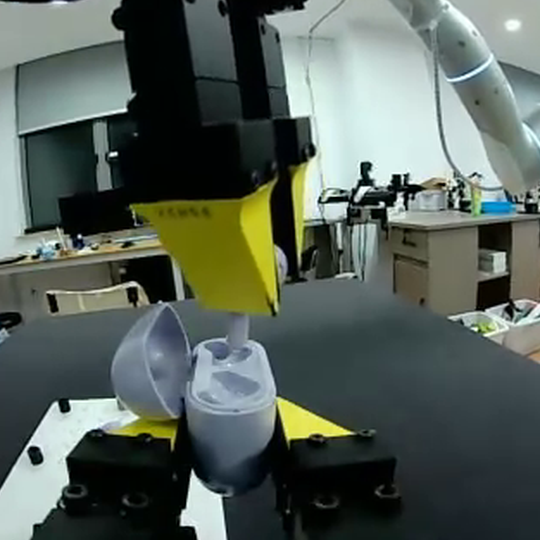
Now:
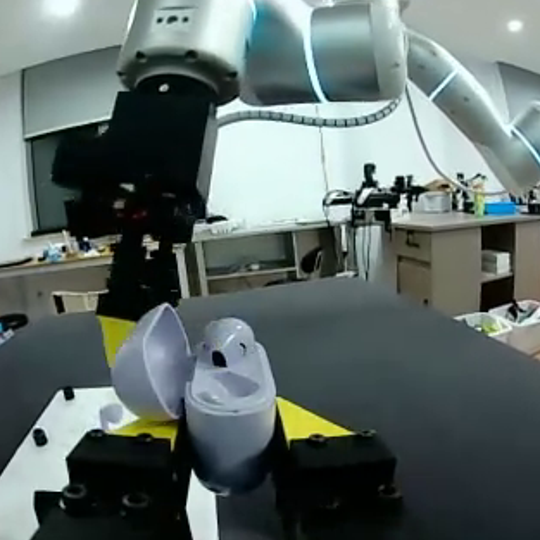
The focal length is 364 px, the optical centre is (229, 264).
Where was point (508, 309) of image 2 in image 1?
[504, 309]
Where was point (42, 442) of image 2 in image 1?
[37, 461]
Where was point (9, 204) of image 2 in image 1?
[3, 201]
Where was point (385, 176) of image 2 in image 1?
[382, 175]
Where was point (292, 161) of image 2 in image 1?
hidden
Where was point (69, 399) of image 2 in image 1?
[65, 412]
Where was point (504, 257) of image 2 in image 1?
[501, 257]
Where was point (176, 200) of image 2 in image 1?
moved
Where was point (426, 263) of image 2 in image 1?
[423, 262]
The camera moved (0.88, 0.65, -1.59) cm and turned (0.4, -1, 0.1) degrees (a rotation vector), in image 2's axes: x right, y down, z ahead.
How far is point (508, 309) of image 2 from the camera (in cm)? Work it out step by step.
Match in image 1: (504, 309)
Lens distortion: too large to triangulate
Depth by eye ~ 149.0 cm
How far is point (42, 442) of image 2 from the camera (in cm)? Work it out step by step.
Match in image 1: (37, 461)
Lens distortion: too large to triangulate
Depth by eye ~ 23.9 cm
